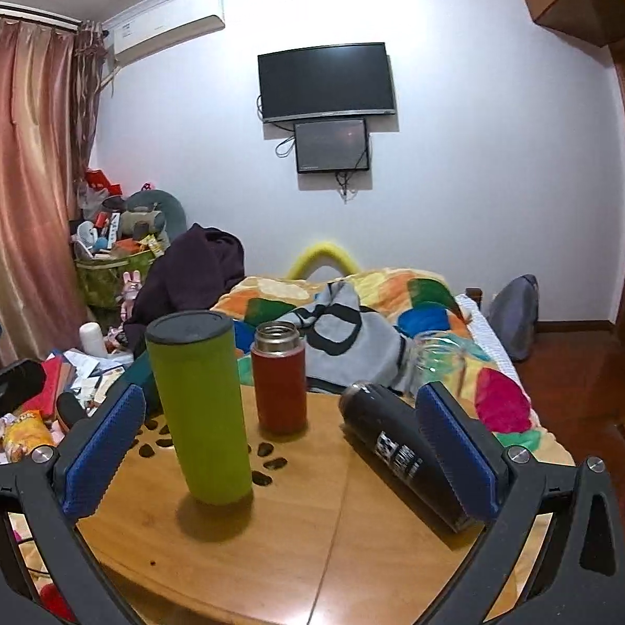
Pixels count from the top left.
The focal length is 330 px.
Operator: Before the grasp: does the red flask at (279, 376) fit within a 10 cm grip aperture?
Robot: Yes.
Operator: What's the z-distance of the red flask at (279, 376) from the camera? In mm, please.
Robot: 345 mm.
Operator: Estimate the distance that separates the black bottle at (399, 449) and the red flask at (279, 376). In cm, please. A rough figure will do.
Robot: 15 cm.
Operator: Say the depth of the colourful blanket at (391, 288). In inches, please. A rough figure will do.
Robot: 40 in.
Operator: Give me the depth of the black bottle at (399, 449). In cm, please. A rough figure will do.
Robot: 26 cm.
